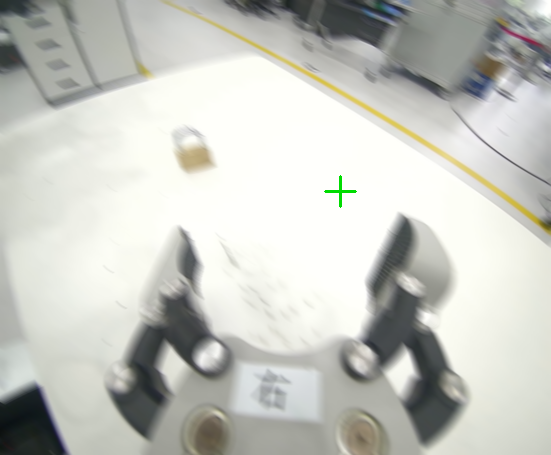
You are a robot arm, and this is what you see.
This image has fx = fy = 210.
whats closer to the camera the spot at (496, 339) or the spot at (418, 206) The spot at (496, 339).
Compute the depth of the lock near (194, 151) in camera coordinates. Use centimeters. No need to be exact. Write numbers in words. Twenty-nine centimetres.
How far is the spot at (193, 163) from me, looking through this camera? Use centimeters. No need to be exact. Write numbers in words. Thirty centimetres.
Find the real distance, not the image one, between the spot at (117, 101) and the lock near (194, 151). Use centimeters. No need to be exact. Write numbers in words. Twenty-seven centimetres.
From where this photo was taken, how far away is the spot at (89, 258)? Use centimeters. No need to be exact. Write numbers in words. Twenty-two centimetres.
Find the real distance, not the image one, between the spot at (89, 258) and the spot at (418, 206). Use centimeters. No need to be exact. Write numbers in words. Forty-four centimetres.
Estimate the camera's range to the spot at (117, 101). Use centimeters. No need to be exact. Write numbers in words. Forty centimetres.
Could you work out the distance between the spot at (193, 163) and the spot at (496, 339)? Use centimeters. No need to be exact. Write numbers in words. Forty-four centimetres.
